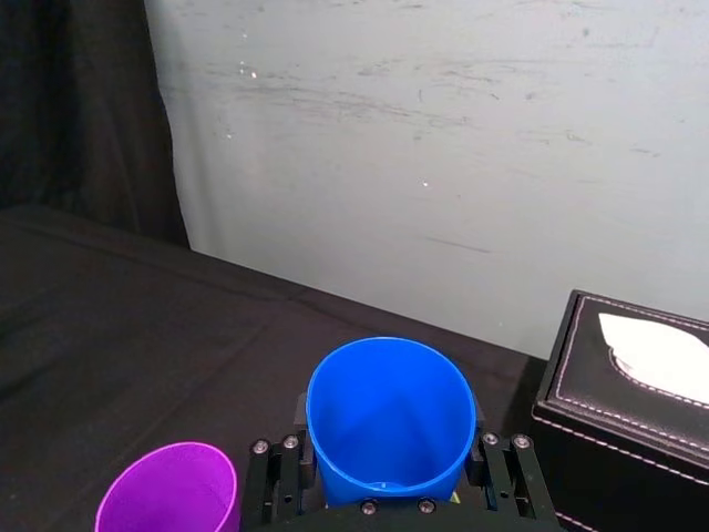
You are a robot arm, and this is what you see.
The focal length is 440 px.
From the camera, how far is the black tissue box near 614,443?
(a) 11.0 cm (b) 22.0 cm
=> b
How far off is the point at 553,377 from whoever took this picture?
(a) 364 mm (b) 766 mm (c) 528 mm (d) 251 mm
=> d
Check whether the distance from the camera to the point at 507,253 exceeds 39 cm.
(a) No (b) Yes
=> b
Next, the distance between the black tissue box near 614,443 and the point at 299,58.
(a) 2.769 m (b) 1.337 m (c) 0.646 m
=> c
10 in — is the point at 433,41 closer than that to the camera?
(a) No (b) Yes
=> a
